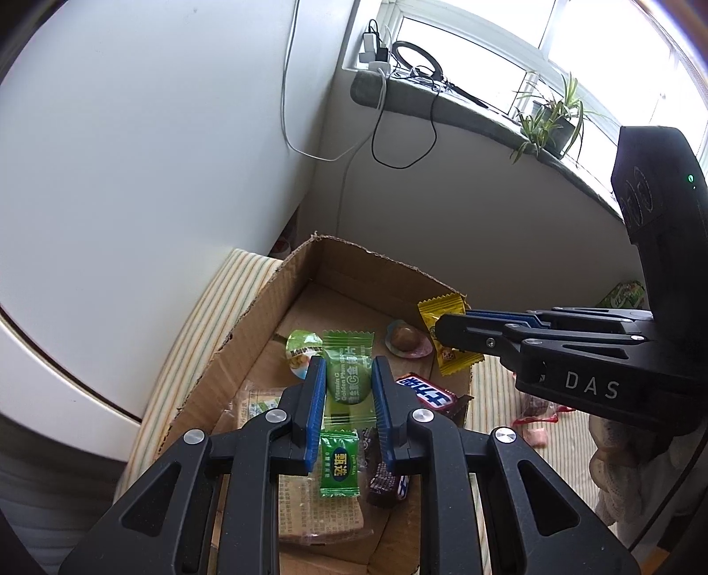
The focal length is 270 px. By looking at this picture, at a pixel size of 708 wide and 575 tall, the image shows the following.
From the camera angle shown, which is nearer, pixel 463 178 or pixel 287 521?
pixel 287 521

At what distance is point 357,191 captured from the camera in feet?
2.050

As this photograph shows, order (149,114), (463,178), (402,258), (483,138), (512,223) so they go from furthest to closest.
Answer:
(402,258) > (512,223) > (463,178) > (483,138) > (149,114)

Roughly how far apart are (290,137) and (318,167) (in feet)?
0.786

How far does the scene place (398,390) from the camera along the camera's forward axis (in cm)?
9.4

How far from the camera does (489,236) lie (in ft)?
2.097

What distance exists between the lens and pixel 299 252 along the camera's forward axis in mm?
234

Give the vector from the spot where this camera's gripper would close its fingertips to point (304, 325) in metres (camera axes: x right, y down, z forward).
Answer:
(-0.041, -0.006, 0.122)

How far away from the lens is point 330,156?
572mm

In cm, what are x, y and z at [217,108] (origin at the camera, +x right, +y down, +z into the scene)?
(-10.8, -15.3, 16.5)

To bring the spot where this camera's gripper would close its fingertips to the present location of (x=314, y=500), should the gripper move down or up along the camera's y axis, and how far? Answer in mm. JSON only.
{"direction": "down", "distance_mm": 93}

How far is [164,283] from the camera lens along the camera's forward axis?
0.188 meters

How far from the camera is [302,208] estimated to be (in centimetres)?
69.3

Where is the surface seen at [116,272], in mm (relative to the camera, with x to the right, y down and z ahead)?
(-147, -14, 126)

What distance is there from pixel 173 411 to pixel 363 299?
0.215 meters

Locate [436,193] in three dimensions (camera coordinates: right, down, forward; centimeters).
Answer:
(20.8, -23.9, 58.7)

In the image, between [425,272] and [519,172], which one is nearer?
[519,172]

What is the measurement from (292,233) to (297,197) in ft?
0.593

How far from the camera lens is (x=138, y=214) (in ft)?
0.433

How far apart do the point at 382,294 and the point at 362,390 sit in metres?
0.168

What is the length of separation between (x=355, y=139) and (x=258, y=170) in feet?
1.044

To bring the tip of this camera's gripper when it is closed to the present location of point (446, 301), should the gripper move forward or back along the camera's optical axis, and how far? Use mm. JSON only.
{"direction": "forward", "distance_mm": 27}

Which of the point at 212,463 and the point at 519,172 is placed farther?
the point at 519,172

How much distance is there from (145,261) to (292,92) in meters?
0.295

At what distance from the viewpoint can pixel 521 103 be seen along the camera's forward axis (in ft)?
1.686

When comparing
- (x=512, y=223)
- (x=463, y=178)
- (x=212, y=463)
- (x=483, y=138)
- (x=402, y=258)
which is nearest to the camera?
(x=212, y=463)

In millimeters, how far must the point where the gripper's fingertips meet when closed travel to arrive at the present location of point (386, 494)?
107
